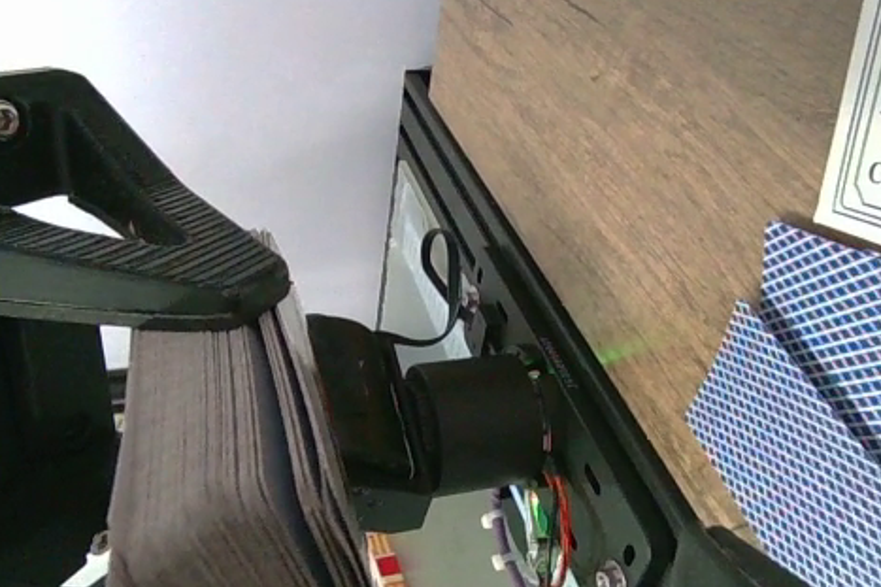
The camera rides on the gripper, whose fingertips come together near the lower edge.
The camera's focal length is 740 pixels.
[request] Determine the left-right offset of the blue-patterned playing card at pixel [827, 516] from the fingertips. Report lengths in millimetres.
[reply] 104 to the right
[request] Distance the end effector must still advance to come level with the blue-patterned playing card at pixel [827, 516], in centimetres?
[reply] 8.6
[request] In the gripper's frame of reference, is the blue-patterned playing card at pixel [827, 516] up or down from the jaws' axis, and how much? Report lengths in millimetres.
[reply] 66 down
